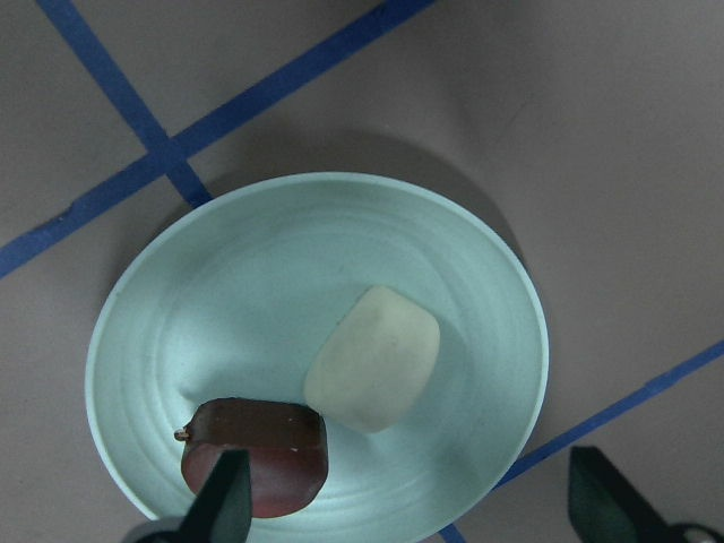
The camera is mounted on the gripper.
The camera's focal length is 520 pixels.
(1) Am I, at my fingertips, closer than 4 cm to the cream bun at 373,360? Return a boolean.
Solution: false
